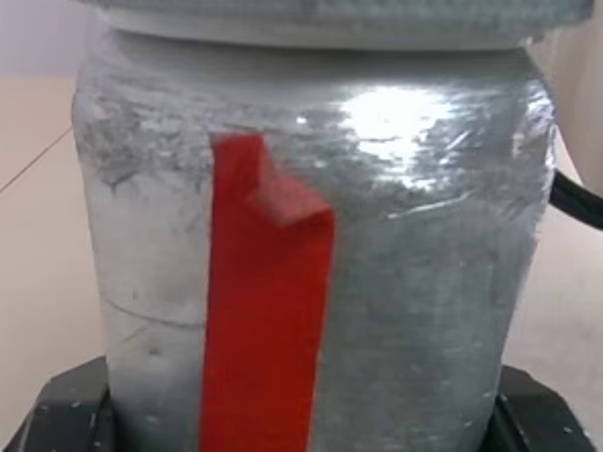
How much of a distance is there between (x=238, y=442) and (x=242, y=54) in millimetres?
31

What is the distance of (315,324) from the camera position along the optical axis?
0.06 m

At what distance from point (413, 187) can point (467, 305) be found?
0.01 m

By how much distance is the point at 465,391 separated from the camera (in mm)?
72

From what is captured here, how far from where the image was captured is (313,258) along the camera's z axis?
6.2 cm

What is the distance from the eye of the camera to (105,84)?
0.223ft

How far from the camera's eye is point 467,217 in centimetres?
6.6

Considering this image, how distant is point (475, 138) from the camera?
0.07 meters

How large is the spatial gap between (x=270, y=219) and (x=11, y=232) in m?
0.43

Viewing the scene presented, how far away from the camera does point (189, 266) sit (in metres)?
0.07

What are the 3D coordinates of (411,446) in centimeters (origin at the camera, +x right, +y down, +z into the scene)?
(1.0, 1.9, 7.1)

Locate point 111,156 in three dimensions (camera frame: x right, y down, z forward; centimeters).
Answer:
(-1.6, -0.6, 6.7)

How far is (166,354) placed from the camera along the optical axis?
0.07 m
